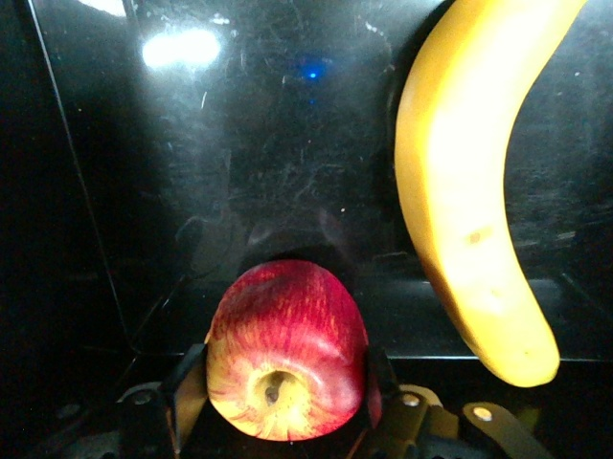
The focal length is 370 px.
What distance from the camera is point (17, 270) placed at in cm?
14.6

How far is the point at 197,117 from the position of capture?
0.162m

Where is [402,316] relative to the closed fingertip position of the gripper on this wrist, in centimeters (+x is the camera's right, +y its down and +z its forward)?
(6.1, -1.8, 3.6)

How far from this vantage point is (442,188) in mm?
131

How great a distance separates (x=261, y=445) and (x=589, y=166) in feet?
0.634

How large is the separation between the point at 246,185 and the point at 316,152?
36mm

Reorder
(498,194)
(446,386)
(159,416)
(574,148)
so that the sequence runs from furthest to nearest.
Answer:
(446,386)
(574,148)
(498,194)
(159,416)

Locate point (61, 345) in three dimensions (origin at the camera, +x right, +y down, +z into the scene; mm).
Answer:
(-114, 52, 169)

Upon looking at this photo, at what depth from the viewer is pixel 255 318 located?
0.140 metres

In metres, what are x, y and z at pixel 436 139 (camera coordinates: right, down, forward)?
(0.043, -0.032, 0.124)

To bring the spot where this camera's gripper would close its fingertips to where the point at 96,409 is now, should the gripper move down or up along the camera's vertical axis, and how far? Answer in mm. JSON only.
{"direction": "down", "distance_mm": 26}

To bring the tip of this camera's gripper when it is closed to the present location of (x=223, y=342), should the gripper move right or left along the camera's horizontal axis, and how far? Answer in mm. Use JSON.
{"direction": "left", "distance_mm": 22}

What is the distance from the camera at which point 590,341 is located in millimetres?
201

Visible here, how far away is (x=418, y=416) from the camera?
4.12 inches

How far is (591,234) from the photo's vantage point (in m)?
0.175

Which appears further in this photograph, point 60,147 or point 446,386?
point 446,386

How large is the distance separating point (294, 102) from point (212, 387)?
12.1 cm

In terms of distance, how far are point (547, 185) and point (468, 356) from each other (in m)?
0.102

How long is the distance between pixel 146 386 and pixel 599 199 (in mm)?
203

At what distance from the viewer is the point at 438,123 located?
0.123 meters

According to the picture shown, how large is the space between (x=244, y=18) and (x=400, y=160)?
0.083 meters

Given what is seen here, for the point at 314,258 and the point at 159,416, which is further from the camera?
the point at 314,258

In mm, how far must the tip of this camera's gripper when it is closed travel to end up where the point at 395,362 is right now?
76

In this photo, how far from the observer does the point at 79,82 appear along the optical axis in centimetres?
15.9

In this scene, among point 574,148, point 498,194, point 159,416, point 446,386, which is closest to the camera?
point 159,416

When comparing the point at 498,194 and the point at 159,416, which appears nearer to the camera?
the point at 159,416

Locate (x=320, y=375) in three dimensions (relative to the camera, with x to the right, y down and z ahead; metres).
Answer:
(0.004, 0.052, 0.136)
